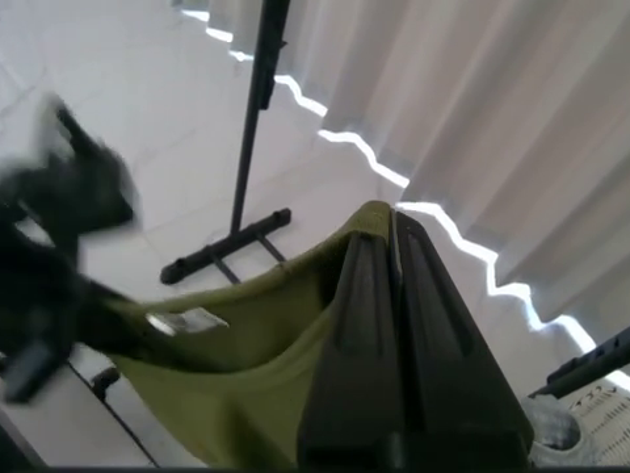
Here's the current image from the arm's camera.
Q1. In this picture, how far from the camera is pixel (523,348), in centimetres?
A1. The range from the camera to pixel (523,348) is 121.1 cm.

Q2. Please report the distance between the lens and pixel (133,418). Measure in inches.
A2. Measured from the camera, pixel (133,418) is 33.8 in away.

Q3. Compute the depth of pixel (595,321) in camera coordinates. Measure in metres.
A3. Seen from the camera, pixel (595,321) lies at a depth of 1.200 m.

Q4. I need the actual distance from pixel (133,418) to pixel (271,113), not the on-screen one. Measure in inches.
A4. Between pixel (133,418) and pixel (271,113), the distance is 44.3 in.

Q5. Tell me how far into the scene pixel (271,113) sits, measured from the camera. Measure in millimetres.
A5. The camera is separated from pixel (271,113) by 1603 mm.

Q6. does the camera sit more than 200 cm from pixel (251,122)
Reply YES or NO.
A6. NO

